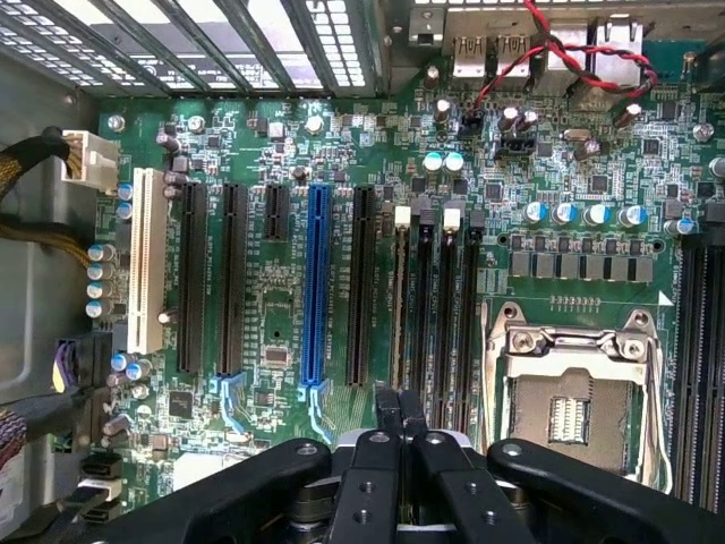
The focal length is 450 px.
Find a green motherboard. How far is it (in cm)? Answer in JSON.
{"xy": [199, 419], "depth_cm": 21.6}
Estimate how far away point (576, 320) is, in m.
0.195
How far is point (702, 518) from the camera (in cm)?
7.6
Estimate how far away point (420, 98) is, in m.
0.202
